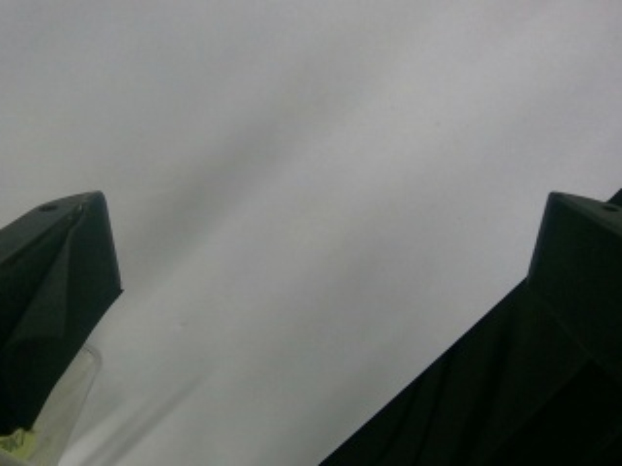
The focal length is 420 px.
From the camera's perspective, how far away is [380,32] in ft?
0.595

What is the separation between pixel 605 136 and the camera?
22.0 cm

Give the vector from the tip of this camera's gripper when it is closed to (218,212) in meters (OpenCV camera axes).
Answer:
(-0.044, -0.004, 0.077)

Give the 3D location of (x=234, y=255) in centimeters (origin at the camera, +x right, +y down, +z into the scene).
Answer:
(-3.5, 1.0, 19.1)

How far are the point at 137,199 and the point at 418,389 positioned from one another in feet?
0.725

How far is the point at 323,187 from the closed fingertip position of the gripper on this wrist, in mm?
87

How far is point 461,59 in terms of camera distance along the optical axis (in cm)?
19.3

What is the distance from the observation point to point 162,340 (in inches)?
7.60

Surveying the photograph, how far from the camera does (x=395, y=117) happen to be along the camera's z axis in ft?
0.631

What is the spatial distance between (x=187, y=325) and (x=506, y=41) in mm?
198

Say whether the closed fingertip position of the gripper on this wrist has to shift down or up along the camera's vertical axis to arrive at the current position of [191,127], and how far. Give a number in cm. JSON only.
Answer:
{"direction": "up", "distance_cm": 3.9}

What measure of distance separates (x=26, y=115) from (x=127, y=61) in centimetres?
4.3

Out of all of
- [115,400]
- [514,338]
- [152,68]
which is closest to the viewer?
[152,68]

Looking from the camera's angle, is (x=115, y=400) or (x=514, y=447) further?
(x=514, y=447)

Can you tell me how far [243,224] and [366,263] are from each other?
6.3 centimetres

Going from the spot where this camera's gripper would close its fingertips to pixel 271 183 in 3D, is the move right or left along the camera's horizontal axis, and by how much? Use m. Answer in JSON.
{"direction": "left", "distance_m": 0.021}

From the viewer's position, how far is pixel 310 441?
0.226 meters

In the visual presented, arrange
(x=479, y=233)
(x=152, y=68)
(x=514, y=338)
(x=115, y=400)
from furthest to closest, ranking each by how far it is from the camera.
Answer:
(x=514, y=338)
(x=479, y=233)
(x=115, y=400)
(x=152, y=68)

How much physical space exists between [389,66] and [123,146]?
118mm

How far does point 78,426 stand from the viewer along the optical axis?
195 mm

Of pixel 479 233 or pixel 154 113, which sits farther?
pixel 479 233

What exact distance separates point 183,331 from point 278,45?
133 mm

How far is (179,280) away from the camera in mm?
188

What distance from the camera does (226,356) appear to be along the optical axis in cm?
20.3

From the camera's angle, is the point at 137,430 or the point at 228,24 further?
the point at 137,430

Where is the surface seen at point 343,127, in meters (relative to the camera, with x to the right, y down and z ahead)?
(0.014, -0.047, 0.188)

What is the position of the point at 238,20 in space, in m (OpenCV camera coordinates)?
(-0.029, -0.085, 0.167)
